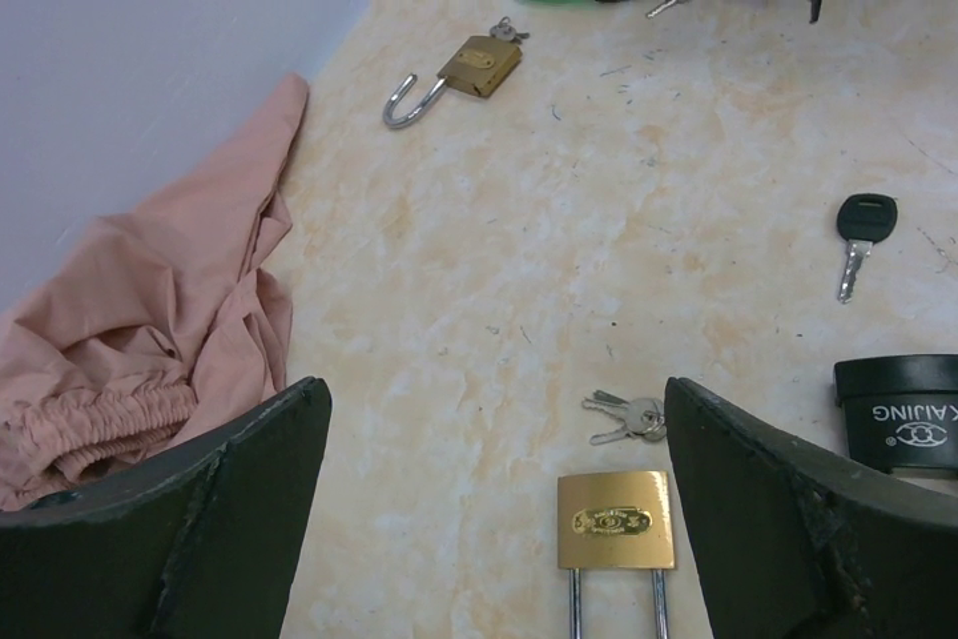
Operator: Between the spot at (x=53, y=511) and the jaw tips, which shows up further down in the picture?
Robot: the spot at (x=53, y=511)
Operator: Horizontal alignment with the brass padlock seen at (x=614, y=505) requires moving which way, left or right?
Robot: right
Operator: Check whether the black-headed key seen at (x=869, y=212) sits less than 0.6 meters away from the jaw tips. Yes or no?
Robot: yes
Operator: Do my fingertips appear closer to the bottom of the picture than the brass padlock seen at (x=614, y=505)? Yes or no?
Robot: no
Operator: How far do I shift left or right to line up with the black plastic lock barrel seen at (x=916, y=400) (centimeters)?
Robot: right by 17.2 centimeters
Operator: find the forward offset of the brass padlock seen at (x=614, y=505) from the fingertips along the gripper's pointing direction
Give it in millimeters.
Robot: 29 millimeters
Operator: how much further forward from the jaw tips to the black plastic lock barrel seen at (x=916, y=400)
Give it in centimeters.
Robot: 4.4 centimeters
